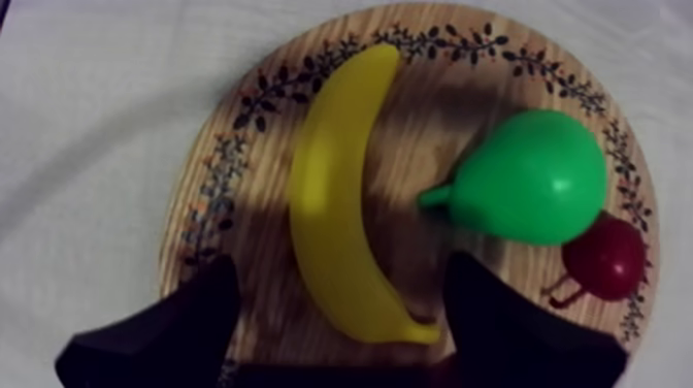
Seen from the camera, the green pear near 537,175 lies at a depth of 156 mm.
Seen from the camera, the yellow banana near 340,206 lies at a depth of 164 mm.
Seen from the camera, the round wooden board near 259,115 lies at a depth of 183 mm.
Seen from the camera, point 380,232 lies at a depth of 201 mm.
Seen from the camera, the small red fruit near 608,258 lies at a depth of 177 mm.
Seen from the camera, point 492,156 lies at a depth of 171 mm.
